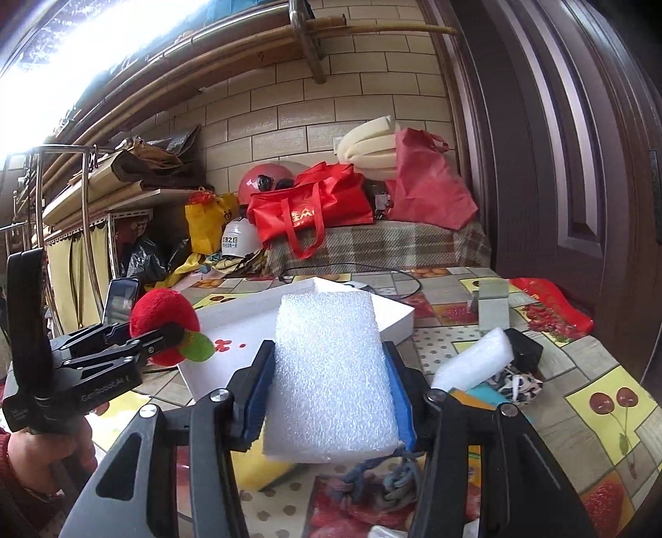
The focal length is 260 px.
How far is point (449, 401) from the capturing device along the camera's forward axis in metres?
0.072

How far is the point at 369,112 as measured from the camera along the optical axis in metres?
0.958

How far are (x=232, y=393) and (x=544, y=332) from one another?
1.379ft

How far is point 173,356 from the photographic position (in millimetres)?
184

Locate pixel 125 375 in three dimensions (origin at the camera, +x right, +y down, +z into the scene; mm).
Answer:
(-122, 57, 110)

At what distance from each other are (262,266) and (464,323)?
736 mm

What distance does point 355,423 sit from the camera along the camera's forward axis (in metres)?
0.089

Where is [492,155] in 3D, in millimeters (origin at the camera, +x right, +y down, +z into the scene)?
(528, -402, 620)

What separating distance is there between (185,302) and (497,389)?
0.300 m

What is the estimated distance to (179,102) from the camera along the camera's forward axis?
1010mm

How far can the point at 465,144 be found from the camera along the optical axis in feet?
2.477

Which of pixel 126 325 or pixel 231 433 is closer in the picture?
pixel 231 433

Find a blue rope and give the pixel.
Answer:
(401, 483)

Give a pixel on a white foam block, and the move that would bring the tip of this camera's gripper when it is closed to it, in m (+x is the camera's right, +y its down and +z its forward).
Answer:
(331, 372), offset (0.000, 0.002, -0.026)

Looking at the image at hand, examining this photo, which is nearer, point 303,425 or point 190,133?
point 303,425

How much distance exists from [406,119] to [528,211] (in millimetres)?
659

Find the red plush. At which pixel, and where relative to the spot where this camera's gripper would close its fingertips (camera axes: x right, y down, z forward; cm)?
(164, 318), offset (-13.7, -0.5, 5.0)

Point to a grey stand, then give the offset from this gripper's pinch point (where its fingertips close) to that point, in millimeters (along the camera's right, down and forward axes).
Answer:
(492, 306), offset (252, 3, 205)

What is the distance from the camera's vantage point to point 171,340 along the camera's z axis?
0.574 ft

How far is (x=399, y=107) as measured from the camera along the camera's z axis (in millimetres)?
928

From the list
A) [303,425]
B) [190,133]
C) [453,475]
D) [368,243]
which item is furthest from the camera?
[190,133]
